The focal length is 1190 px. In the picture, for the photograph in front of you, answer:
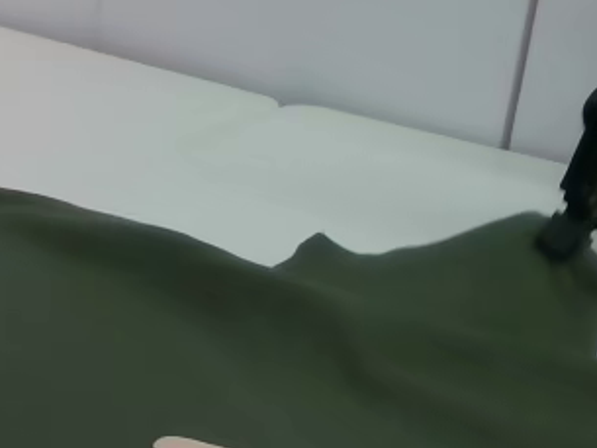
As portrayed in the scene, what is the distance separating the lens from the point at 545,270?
64.7 cm

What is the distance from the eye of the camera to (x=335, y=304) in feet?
1.83

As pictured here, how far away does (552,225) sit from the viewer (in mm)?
663

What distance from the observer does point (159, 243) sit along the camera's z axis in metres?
0.59

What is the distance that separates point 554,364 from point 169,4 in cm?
54.5

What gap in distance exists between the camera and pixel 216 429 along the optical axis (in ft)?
1.53

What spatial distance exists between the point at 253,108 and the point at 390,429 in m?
0.47

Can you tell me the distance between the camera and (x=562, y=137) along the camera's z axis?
871 mm

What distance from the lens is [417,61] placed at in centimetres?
90.1

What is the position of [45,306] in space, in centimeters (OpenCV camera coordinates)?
(-11.8, 3.8, 55.3)

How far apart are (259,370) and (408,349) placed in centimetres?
7.0

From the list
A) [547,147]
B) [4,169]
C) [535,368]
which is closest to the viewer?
[535,368]

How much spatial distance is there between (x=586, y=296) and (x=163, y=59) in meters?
0.48

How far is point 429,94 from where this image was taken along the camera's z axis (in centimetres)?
90.4

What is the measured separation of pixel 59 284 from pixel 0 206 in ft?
0.34

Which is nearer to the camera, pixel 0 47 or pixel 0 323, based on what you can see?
pixel 0 323

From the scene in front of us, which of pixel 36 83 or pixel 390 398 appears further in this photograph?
pixel 36 83

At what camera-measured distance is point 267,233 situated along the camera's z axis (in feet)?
2.22

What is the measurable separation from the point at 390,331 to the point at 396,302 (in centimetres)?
5.1

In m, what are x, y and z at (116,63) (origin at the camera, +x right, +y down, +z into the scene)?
(-0.148, -0.130, 0.986)

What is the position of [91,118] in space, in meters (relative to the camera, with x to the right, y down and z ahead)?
(-0.145, -0.074, 0.841)

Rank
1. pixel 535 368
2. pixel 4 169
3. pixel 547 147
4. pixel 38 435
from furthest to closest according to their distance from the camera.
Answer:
pixel 547 147, pixel 4 169, pixel 535 368, pixel 38 435

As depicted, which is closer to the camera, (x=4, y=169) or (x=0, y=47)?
(x=4, y=169)
